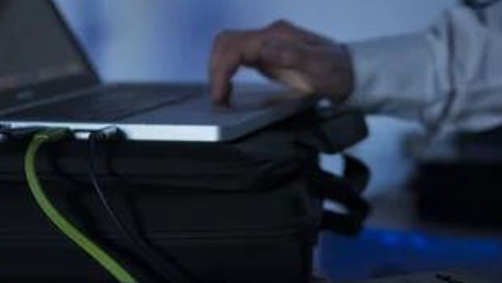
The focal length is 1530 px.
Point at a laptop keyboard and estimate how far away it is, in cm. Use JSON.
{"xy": [108, 105], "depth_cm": 132.0}
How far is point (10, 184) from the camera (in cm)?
108.2
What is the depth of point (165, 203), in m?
1.051
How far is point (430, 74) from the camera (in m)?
1.492
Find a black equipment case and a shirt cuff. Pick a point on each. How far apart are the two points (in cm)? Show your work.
Black equipment case: at (151, 202), depth: about 105.2 cm
Shirt cuff: at (393, 76), depth: about 147.2 cm
Offset across the image: about 26.2 cm
Depth offset = 147.2 - 105.2 = 42.0 cm
Straight-line distance = sqrt(offset across the image^2 + depth offset^2) = sqrt(26.2^2 + 42.0^2) = 49.5 cm
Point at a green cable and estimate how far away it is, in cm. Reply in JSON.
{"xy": [59, 216], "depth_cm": 102.9}
